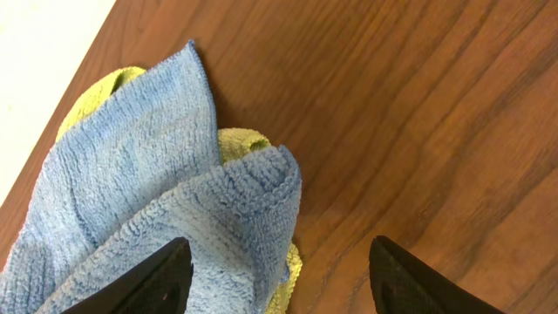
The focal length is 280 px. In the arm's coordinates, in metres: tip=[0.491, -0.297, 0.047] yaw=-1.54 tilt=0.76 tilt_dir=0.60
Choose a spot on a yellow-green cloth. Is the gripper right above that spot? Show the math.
Yellow-green cloth: at (241, 140)
Going straight down, the gripper lands at: (275, 259)
Error right in the image: about -0.031 m
Error up in the image: about 0.050 m
Image right, in the arm's axes = (cos(yaw), sin(yaw)) = (cos(-1.54), sin(-1.54)) = (0.031, -1.000)
Image up, in the arm's axes = (-sin(yaw), cos(yaw)) = (1.000, 0.031)
Move = error right * image right + error up * image up = -0.031 * (0.031, -1.000) + 0.050 * (1.000, 0.031) = (0.049, 0.033) m
Goal = tip + move = (0.491, -0.297) + (0.049, 0.033) = (0.540, -0.264) m
Length of the move = sqrt(0.049^2 + 0.033^2) = 0.059 m
Lined up (within 0.02 m)? 0.059 >= 0.02, so no
